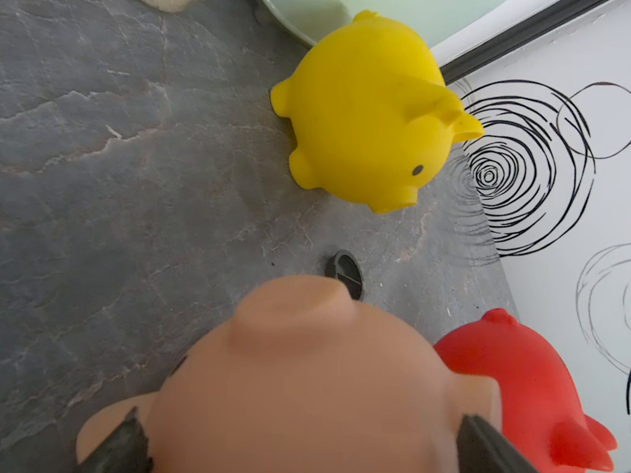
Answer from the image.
- When shrinking the frame from the left edge only, which survives the crop longest, the yellow piggy bank at column 366, row 100 or the red piggy bank at column 566, row 444?
= the red piggy bank
- From the viewpoint of someone looking back toward the camera, is the red piggy bank at column 566, row 444 on their left or right?
= left
